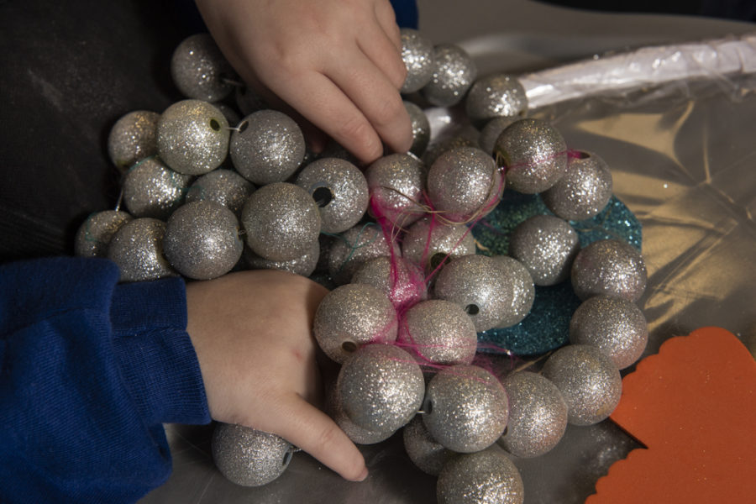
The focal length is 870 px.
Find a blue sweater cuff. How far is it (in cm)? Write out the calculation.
Pixel: (157, 352)
Edge pixels: (139, 283), (179, 422)
Size in pixels = √((179 − 139)² + (422 − 283)²) = 145 px
Physical size ≈ 6.4 cm
Distance = focal length × physical size ÷ size in pixels = 870 × 6.4 ÷ 145 = 38.4 cm
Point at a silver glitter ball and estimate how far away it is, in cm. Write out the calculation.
Pixel: (532, 415)
Edge pixels: (532, 456), (533, 373)
Size in pixels = √((533 − 532)² + (456 − 373)²) = 83 px
Physical size ≈ 3.6 cm
Distance = focal length × physical size ÷ size in pixels = 870 × 3.6 ÷ 83 = 37.7 cm
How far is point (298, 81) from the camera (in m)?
0.425
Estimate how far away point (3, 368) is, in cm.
36.4
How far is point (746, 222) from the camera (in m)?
0.483
